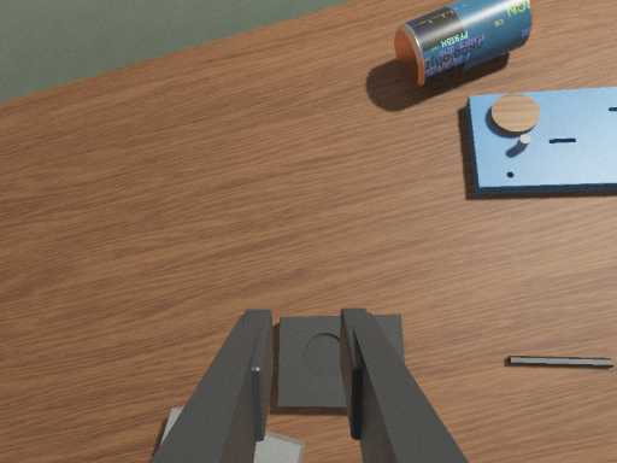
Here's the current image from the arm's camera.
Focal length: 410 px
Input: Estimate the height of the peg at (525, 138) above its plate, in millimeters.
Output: 16
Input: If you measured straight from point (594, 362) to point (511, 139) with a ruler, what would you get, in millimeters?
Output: 208
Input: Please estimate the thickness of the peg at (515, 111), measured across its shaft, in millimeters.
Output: 44
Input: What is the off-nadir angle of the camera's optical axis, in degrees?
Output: 22
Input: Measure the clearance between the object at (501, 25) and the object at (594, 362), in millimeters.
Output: 271
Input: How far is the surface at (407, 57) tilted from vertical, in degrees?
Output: 0
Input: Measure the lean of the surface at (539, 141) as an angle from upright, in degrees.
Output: 90
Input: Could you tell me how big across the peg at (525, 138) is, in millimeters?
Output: 10
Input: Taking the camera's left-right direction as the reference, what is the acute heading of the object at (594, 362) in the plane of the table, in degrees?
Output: 2
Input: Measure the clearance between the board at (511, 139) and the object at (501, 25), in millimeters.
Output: 29
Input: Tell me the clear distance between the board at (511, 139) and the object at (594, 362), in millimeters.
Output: 150
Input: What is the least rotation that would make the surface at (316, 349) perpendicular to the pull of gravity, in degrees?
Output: 0
